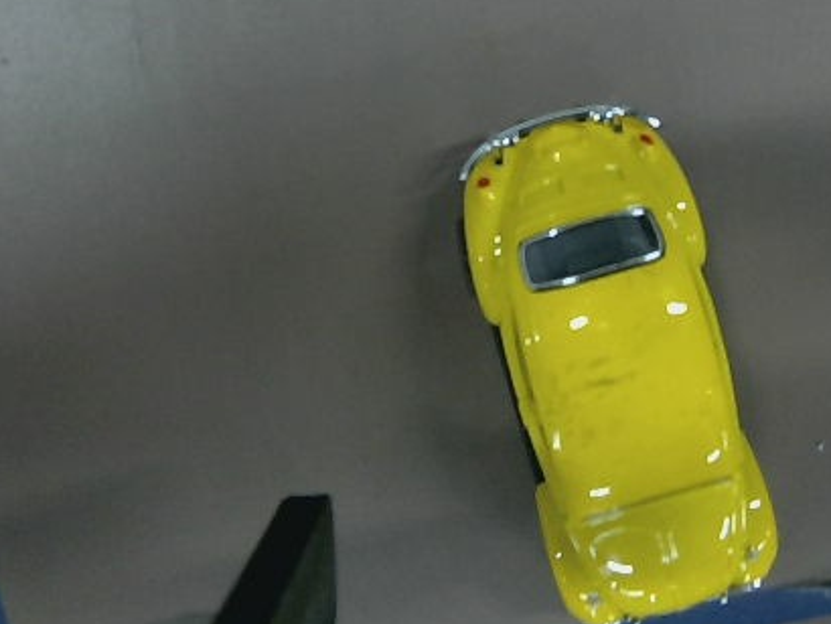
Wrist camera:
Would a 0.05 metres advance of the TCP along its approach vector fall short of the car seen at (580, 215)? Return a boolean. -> False
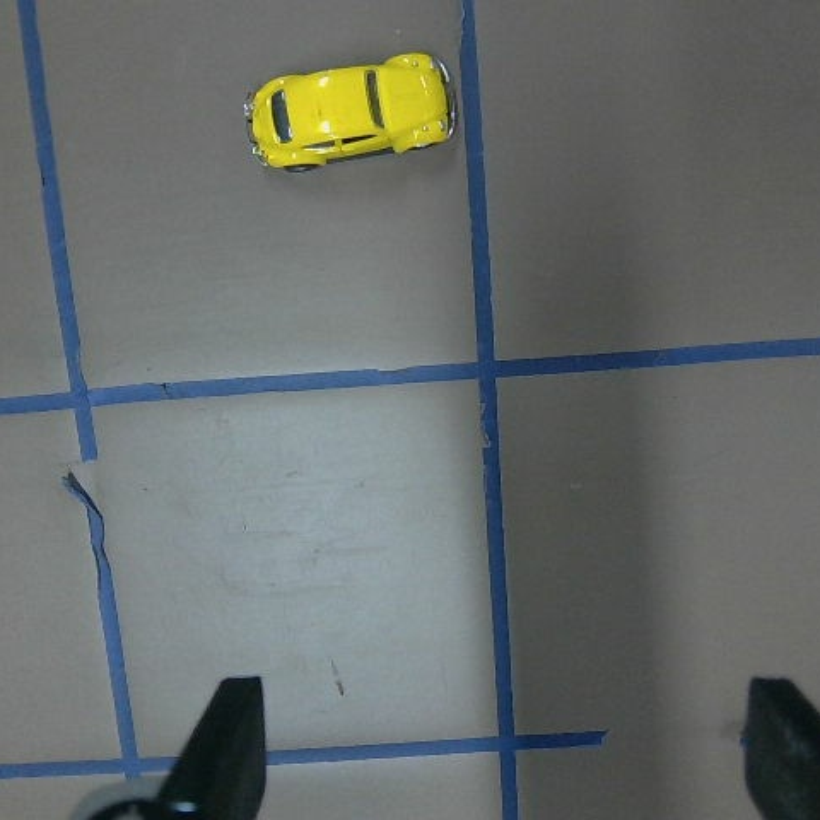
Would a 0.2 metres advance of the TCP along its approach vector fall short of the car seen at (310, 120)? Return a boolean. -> True
